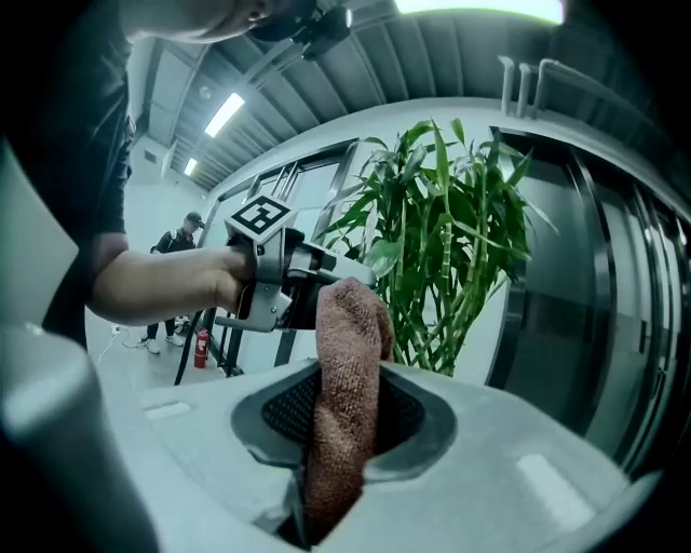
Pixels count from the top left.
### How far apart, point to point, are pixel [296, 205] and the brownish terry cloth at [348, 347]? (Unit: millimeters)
They're about 1738 millimeters apart.

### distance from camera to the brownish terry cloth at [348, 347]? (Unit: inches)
Around 3.0 inches.

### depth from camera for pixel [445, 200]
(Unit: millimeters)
Roughly 315 millimeters from the viewpoint.

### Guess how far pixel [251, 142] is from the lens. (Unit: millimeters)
2285 millimeters.

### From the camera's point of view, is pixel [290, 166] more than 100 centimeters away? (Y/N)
Y.

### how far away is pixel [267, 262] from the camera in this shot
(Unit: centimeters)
Close to 14.3 centimeters.

